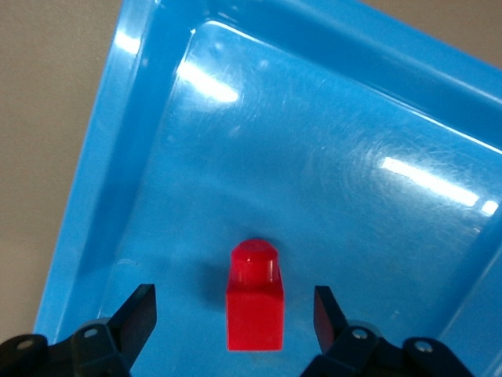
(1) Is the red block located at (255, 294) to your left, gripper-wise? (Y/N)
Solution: N
